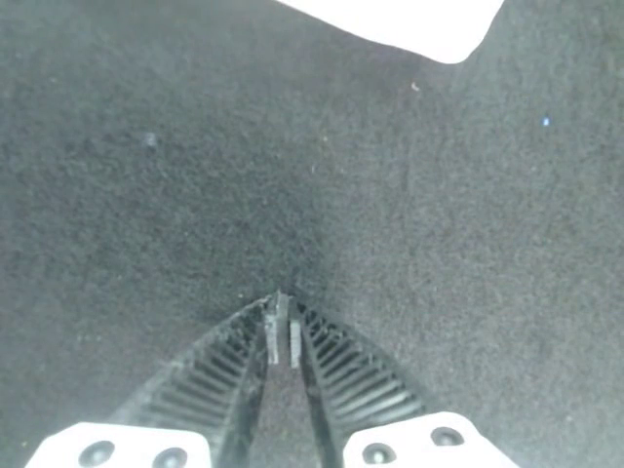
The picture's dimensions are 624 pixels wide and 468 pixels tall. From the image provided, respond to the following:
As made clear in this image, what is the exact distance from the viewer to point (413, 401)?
8.9 centimetres

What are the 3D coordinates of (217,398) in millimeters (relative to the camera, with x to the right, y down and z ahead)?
(-22, 33, 88)

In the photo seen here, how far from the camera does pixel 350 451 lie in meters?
0.073

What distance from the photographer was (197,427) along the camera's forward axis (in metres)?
0.081

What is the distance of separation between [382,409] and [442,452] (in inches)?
0.66

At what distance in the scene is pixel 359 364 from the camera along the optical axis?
0.324 feet

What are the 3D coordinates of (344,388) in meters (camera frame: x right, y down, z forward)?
(0.004, 0.032, 0.092)

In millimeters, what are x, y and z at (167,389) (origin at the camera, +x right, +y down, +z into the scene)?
(-32, 31, 89)

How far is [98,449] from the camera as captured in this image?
7.2 centimetres

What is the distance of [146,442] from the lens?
0.234 ft

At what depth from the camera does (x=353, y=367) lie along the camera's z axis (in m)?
0.098

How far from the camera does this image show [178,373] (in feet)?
0.305

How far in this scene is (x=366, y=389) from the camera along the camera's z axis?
92mm
